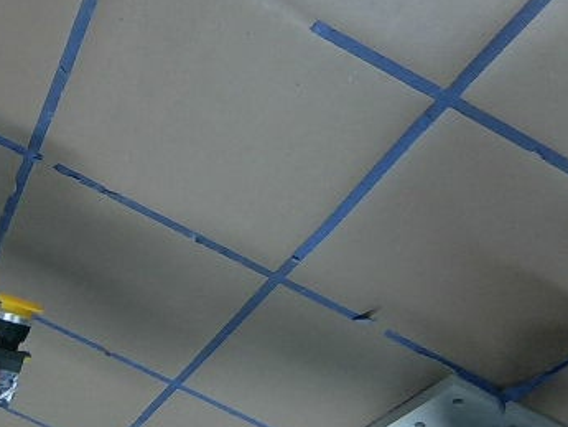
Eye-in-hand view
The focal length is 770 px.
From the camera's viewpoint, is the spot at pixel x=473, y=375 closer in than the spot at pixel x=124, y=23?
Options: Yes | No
No
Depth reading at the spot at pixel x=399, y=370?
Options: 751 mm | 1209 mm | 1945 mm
751 mm
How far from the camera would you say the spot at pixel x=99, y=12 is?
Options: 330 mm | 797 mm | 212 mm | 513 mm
513 mm
